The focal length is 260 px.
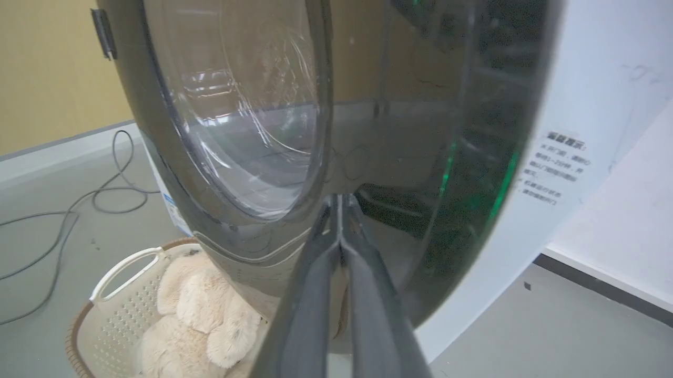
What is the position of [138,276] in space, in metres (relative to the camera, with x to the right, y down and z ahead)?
(-0.325, 0.147, 0.416)

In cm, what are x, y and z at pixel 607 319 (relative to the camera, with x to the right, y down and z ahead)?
(69.7, 33.7, 61.8)

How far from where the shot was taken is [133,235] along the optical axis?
637 mm

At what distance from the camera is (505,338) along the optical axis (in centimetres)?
55.7

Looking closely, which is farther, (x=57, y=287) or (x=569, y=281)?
(x=569, y=281)

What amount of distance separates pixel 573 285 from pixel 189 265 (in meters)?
0.962

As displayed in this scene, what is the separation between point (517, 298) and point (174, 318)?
75.6 centimetres

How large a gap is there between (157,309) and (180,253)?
94 millimetres

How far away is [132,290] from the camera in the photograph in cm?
40.7

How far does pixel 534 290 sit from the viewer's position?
2.187 feet

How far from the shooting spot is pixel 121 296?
39.3 cm

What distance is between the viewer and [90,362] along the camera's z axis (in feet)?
1.021

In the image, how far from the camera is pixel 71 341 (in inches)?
12.22

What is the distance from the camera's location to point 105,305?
14.60 inches

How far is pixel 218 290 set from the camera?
0.392 metres

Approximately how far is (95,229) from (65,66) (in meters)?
0.508

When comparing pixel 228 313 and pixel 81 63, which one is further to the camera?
pixel 81 63

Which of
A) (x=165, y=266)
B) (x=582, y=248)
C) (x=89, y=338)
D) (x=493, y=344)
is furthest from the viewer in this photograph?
(x=582, y=248)

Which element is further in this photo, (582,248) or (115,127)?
(115,127)

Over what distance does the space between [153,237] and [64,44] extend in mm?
629

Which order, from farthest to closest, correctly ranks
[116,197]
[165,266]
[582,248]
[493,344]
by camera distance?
[116,197], [582,248], [493,344], [165,266]

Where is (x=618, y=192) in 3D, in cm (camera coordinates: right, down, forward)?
(62.6, 0.9, 53.8)

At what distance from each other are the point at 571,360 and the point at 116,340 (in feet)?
2.873
